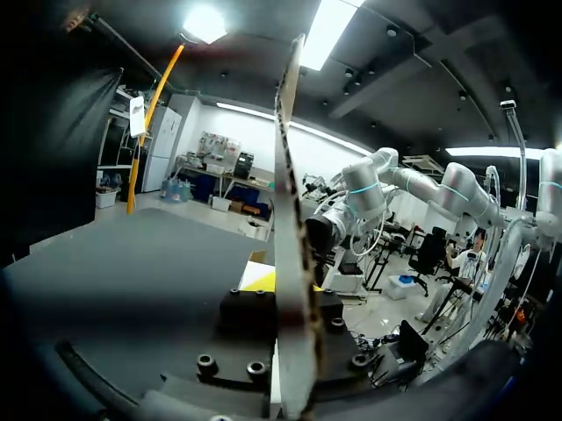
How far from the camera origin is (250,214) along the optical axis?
4.229m

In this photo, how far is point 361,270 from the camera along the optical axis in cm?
180.5

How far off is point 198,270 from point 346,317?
161.4 cm

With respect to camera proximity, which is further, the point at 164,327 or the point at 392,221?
the point at 392,221

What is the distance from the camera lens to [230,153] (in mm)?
4529

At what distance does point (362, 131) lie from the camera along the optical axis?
457.5 cm

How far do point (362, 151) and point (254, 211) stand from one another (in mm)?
3412

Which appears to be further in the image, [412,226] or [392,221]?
[392,221]

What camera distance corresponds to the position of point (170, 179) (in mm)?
3395

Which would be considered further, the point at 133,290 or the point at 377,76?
the point at 377,76

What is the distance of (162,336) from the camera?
0.575 ft

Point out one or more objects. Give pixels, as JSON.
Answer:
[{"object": "cardboard", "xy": [290, 264]}]

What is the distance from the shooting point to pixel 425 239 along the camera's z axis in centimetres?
258.9

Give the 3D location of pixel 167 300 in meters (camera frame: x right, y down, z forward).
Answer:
(-0.205, 0.169, 0.252)

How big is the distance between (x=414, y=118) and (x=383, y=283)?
354.0cm

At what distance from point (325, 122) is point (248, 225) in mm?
3590

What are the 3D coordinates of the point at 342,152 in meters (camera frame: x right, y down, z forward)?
(1.639, -1.477, 4.777)

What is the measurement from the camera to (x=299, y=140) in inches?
182.37
